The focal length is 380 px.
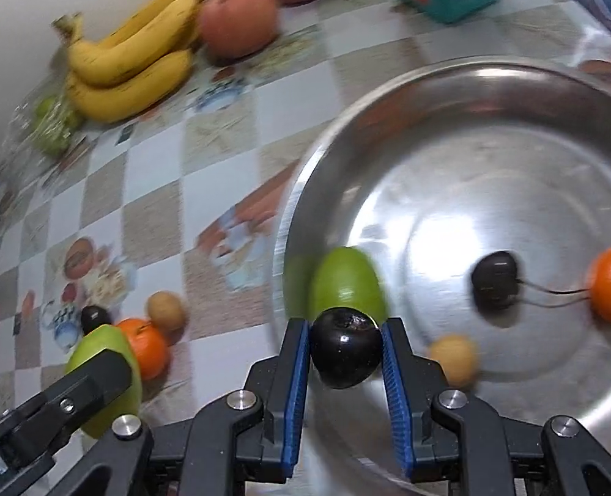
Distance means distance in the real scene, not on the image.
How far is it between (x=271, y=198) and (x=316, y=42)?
0.480 feet

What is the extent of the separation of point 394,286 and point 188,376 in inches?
5.43

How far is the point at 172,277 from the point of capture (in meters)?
0.248

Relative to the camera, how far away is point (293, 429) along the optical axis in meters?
0.074

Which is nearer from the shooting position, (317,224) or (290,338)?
(290,338)

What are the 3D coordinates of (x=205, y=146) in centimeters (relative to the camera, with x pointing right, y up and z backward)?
(-7.8, 7.8, -27.7)

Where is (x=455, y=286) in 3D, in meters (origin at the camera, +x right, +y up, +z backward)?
(0.075, -0.020, -0.178)

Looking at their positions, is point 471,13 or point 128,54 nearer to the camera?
point 471,13

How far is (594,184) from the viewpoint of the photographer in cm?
16.0

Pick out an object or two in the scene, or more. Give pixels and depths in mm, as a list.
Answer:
- small glossy plum (346,355): 113 mm

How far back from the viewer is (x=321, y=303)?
0.171 meters

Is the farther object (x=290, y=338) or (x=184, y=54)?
(x=184, y=54)

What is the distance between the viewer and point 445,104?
19.5 cm

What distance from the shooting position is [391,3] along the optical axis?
0.268m

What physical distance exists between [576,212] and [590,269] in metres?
0.033

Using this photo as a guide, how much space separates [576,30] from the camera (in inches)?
7.59

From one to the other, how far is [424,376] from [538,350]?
0.104 meters

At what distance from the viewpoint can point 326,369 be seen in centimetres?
11.6
